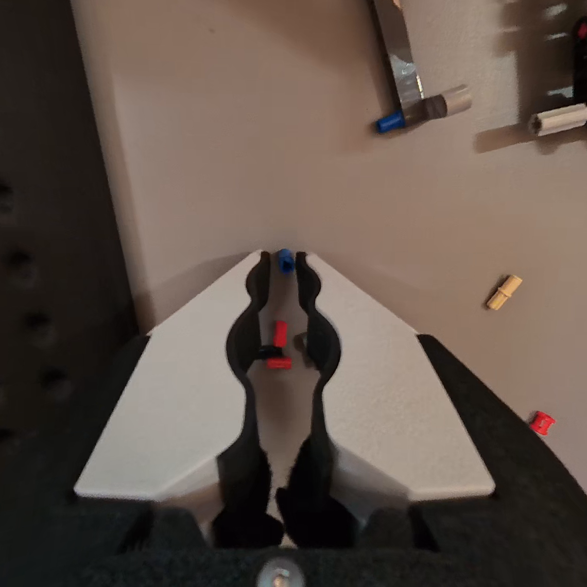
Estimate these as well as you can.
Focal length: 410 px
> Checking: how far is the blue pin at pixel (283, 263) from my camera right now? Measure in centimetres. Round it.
It's 16 cm away.
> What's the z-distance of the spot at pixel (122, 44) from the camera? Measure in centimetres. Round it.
About 14 cm from the camera.
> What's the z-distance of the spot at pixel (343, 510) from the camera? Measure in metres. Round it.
Close to 0.19 m.
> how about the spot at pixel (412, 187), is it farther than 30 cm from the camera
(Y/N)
N
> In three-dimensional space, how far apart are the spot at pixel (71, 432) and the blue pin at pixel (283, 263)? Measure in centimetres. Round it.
I'd say 10 cm.
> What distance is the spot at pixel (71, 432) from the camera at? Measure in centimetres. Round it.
Looks like 7 cm.
